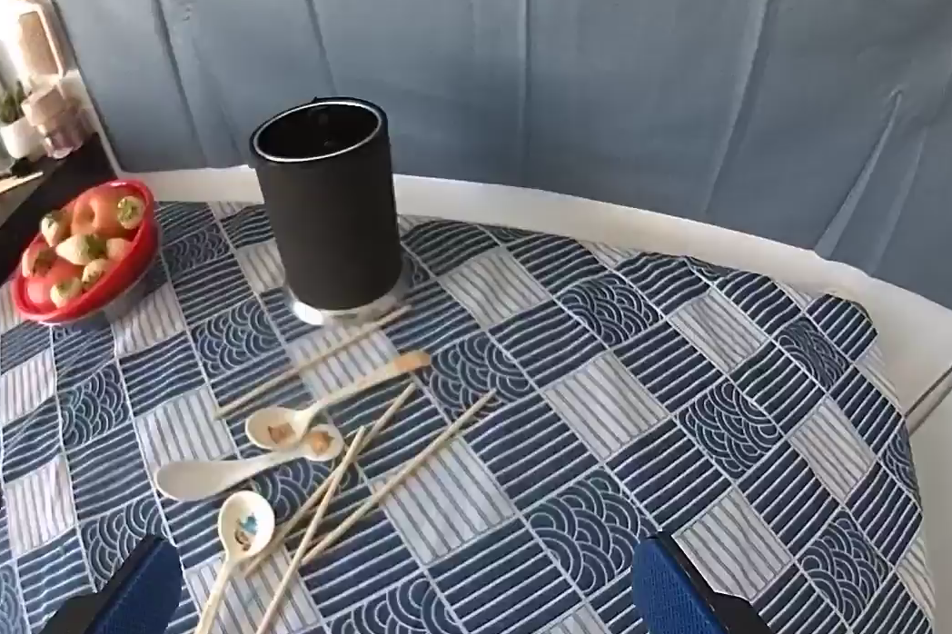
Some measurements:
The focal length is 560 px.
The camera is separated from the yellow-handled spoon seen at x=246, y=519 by 0.371 m.
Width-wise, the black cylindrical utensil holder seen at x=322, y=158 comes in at 0.098 m.
